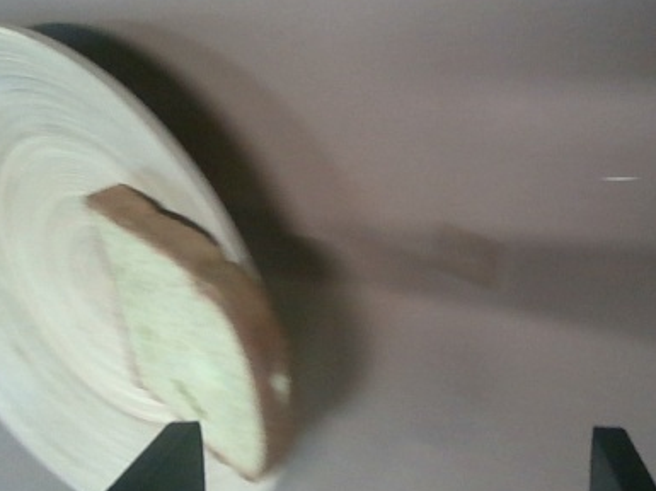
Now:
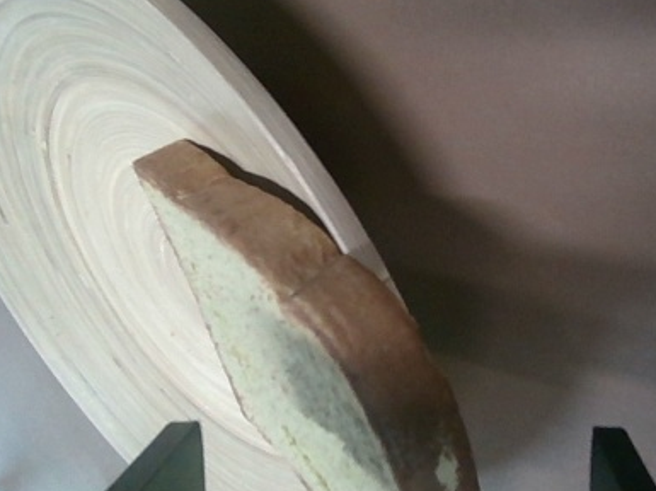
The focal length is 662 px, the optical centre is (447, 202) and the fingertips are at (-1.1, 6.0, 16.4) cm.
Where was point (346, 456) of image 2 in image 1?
[223, 383]
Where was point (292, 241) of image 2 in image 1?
[203, 253]
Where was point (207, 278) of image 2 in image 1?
[133, 277]
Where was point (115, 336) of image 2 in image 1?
[21, 329]
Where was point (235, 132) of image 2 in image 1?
[162, 183]
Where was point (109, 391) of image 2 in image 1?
[8, 375]
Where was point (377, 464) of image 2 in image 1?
[243, 380]
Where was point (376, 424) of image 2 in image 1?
[247, 353]
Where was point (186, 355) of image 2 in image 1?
[86, 344]
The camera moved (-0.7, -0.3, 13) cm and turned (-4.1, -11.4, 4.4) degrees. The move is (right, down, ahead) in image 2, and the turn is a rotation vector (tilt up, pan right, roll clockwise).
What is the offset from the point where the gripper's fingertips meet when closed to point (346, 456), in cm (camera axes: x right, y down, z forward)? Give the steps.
Match in image 1: (223, 383)
Lens distortion: small
With the camera's turn undone = (223, 383) rotated by (4.1, 11.4, -4.4) degrees = (376, 337)
Disparity in y = 337 - 456 = -119 px
Pixels from centre = 337 - 202 = 135 px
Depth = (focal length · move down - pixels from centre · move ahead) / disparity = (662 · (-0.3) - 135 · 13) / (-119) = (-198.6 - 1755) / (-119) = -1953.6 / (-119) = 16.4 cm
Right of the camera = (x - centre x) · depth / focal length = (346 - 447) · 16.4 / 662 = -2.5 cm
Down from the camera = (y - centre y) · depth / focal length = (456 - 202) · 16.4 / 662 = 6.3 cm
Offset = (right, down, depth) - fingertips = (-2.5, 6.3, 16.4) - (-1.1, 6.0, 16.4) = (-1.4, 0.3, 0.0) cm
If I closed now, would that point be between the fingertips? yes
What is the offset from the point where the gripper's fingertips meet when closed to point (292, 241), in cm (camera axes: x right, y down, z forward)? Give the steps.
Match in image 1: (203, 253)
Lens distortion: small
With the camera's turn undone = (203, 253) rotated by (4.1, 11.4, -4.4) degrees = (347, 217)
Disparity in x = 347 - 292 = 55 px
Pixels from centre = 347 - 447 = -100 px
Depth = (focal length · move right - pixels from centre · move ahead) / disparity = (662 · (-0.7) - (-100) · 13) / 55 = (-463.4 - (-1300)) / 55 = 836.6 / 55 = 15.2 cm
Right of the camera = (x - centre x) · depth / focal length = (292 - 447) · 15.2 / 662 = -3.6 cm
Down from the camera = (y - centre y) · depth / focal length = (241 - 202) · 15.2 / 662 = 0.9 cm
Offset = (right, down, depth) - fingertips = (-3.6, 0.9, 15.2) - (-1.1, 6.0, 16.4) = (-2.5, -5.1, -1.2) cm
If I closed now, would that point be between the fingertips? no
